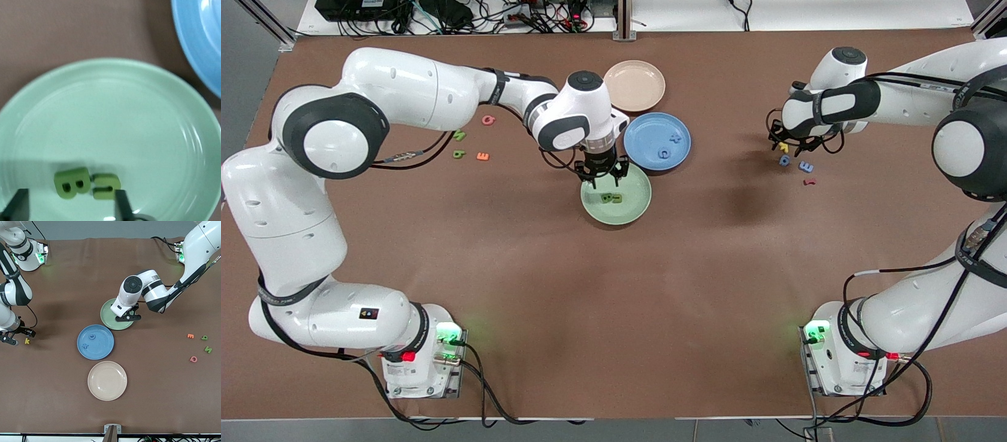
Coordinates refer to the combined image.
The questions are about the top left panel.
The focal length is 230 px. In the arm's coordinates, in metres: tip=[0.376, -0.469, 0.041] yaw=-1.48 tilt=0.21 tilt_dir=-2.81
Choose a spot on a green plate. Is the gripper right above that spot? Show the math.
Green plate: pixel (42, 113)
Going straight down, the gripper lands at: (71, 181)
Gap right in the image ≈ -0.022 m
Gap up in the image ≈ 0.060 m
Image right, in the arm's axes = (cos(yaw), sin(yaw)) = (cos(-1.48), sin(-1.48)) = (0.091, -0.996)
Image up, in the arm's axes = (-sin(yaw), cos(yaw)) = (0.996, 0.091)
Move = gap right * image right + gap up * image up = -0.022 * (0.091, -0.996) + 0.060 * (0.996, 0.091) = (0.058, 0.027) m
Target = tip + move = (0.376, -0.469) + (0.058, 0.027) = (0.434, -0.442) m
Distance to move = sqrt(0.058^2 + 0.027^2) = 0.064 m
Lined up (within 0.02 m)? 0.064 >= 0.02, so no
